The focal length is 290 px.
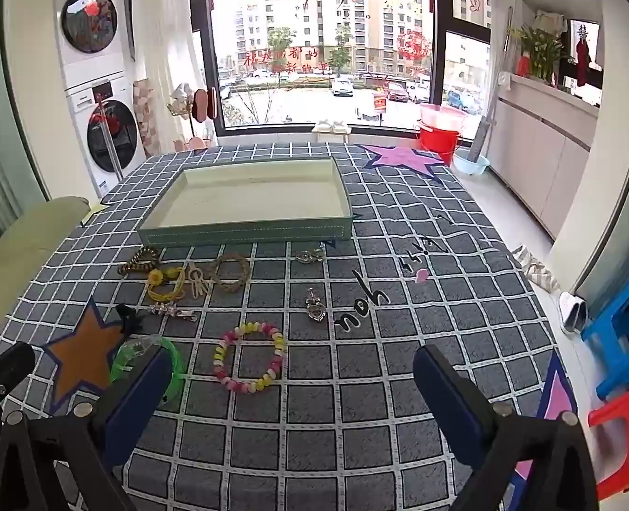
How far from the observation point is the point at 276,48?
5.628ft

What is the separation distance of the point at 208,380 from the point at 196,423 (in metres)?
0.042

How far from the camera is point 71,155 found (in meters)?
0.845

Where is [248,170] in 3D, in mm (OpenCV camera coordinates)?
(-118, -156, 498)

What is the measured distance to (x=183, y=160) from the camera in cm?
61.8

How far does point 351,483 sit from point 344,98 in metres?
2.292

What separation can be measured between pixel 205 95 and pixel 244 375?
6.399 ft

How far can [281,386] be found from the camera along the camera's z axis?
217 mm

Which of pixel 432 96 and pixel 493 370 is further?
pixel 432 96

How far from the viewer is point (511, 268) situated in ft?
1.042

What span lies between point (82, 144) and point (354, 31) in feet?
6.399

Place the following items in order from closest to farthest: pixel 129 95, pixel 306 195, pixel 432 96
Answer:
pixel 306 195
pixel 129 95
pixel 432 96

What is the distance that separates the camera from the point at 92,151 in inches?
47.70

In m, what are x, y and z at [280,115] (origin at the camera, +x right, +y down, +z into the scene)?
(-0.252, -1.121, 2.082)

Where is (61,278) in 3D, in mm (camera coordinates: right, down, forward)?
(-381, 30, 305)

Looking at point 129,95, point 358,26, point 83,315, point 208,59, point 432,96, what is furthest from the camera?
point 432,96

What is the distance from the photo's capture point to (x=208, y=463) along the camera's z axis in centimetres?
16.1

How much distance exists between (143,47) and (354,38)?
5.168ft

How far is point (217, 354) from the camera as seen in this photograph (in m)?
0.233

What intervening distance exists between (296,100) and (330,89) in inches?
11.07

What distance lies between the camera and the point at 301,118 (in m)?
2.098

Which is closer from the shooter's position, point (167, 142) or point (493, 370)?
point (493, 370)
